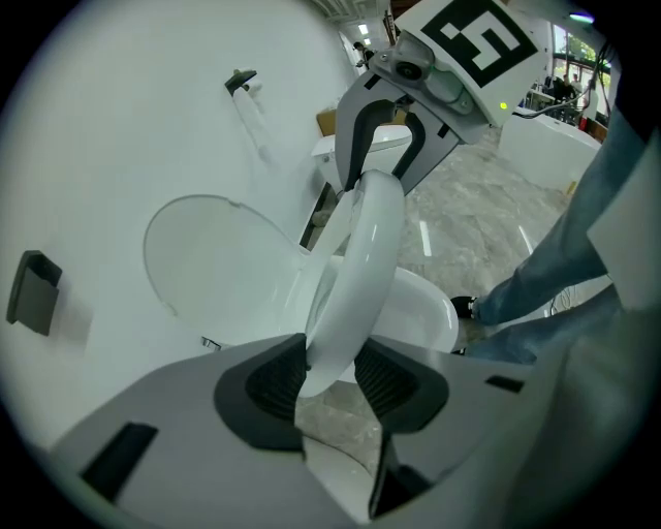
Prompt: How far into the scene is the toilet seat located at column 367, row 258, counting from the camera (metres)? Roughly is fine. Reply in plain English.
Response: It's 0.08 m away.

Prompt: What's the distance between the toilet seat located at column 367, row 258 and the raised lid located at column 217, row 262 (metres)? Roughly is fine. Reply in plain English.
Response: Roughly 0.37 m in a straight line.

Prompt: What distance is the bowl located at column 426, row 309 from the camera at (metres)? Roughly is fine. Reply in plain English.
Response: 0.37 m or so.

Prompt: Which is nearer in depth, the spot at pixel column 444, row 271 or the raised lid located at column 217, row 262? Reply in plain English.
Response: The closer one is the raised lid located at column 217, row 262.

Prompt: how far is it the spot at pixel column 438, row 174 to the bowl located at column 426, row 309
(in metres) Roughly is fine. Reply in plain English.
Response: Around 1.35 m, point to point.

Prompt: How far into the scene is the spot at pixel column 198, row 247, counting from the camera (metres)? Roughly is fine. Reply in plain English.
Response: Maybe 0.29 m.

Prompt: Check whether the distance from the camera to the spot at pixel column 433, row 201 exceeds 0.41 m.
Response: Yes

